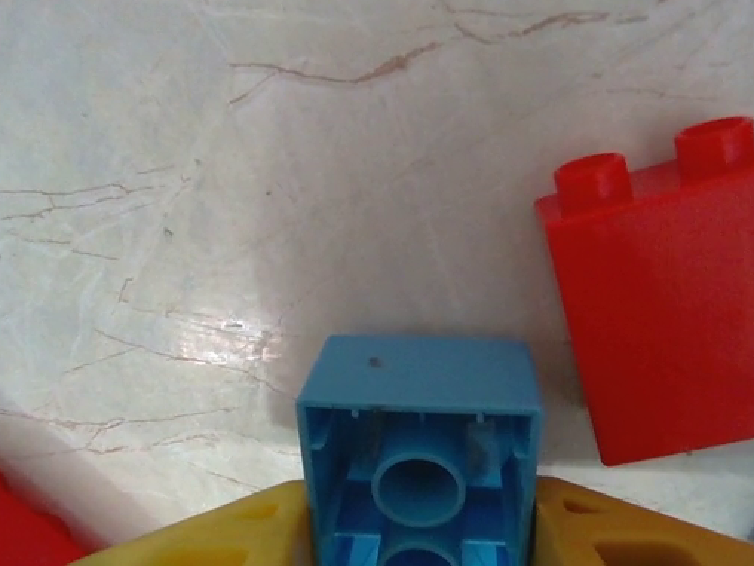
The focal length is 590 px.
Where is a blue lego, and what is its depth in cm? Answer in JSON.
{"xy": [419, 427], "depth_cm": 8.3}
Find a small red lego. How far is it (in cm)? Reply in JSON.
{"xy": [686, 259], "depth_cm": 7.3}
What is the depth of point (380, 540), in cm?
8.7
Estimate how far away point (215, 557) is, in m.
0.07
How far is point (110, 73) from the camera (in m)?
0.09
